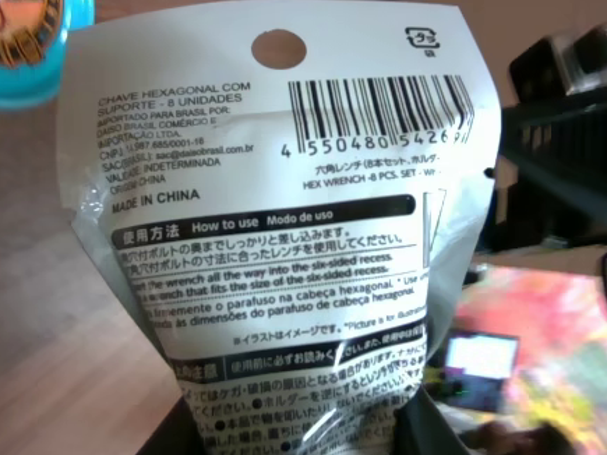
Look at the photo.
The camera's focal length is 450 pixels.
nearest to cam (the point at <17, 296>|the point at <356, 115>): The point at <356, 115>
depth of the point at <85, 126>: 71 millimetres
the point at <409, 212> observed depth: 71 millimetres
the point at <101, 454> observed depth: 240 millimetres
sensor-to-point at <505, 342> distance: 2241 millimetres
estimated 3D distance, the point at <101, 454> to the point at <17, 296>: 111 millimetres
